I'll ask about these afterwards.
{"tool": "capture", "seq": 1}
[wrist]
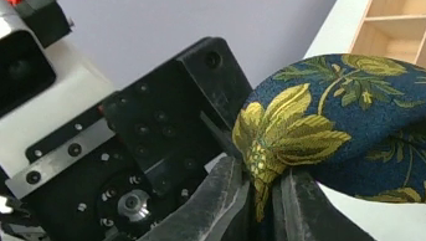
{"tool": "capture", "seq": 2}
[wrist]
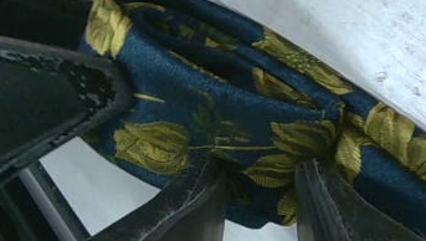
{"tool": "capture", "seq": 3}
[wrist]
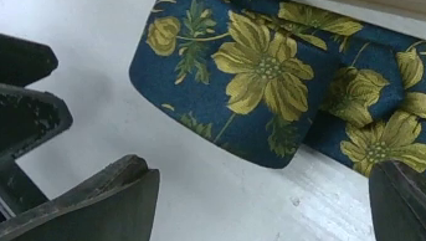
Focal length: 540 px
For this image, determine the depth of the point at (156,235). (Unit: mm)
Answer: I'd say 290 mm.
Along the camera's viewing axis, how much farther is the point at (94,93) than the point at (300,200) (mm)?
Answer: Something like 82 mm.
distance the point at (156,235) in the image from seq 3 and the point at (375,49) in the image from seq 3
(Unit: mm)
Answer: Around 150 mm.
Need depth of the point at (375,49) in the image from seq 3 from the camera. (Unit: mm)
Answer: 215 mm, roughly.
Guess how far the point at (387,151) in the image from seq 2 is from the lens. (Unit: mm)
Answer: Approximately 138 mm.
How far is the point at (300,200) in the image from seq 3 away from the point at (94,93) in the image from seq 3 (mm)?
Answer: Somewhere around 146 mm.
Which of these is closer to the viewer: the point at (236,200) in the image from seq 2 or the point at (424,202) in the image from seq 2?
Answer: The point at (424,202) in the image from seq 2 sits closer.
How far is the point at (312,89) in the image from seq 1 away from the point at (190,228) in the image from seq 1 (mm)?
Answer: I get 61 mm.
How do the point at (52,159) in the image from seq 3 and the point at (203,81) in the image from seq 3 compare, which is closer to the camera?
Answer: The point at (203,81) in the image from seq 3 is the nearer one.
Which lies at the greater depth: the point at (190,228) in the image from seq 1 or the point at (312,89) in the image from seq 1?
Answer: It would be the point at (312,89) in the image from seq 1.
